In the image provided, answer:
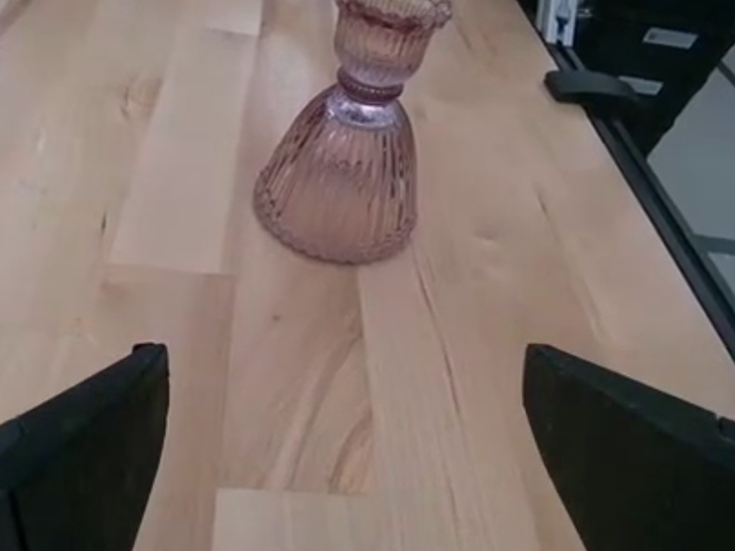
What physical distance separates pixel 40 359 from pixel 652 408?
165mm

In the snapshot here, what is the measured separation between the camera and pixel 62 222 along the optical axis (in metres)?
0.21

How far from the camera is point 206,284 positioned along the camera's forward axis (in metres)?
0.21

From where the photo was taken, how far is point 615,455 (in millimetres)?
85

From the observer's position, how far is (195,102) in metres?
0.28

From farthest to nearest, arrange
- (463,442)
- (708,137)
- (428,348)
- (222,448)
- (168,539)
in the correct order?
(708,137) > (428,348) > (463,442) > (222,448) > (168,539)

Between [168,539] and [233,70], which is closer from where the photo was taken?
[168,539]

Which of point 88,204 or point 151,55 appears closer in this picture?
point 88,204

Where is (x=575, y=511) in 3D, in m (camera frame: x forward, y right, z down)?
(0.095, 0.032, 0.037)

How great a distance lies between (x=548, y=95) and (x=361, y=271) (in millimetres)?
209

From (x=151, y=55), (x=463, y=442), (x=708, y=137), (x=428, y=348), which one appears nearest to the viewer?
(x=463, y=442)

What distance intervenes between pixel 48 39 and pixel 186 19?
0.08 meters

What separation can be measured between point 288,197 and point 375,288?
49 millimetres

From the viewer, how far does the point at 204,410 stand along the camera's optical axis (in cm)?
17.5

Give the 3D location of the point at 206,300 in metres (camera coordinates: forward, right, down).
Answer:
(0.203, -0.057, 0.009)

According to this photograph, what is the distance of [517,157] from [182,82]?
17.6 centimetres

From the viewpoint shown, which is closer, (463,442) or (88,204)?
(463,442)

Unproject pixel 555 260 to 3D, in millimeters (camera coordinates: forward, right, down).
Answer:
(264, 80, -6)

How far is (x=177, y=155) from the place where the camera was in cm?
25.1

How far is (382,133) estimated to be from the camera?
0.22 metres

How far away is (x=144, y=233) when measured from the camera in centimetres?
21.6

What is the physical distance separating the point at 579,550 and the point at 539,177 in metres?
0.18

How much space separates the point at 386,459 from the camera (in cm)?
18.1
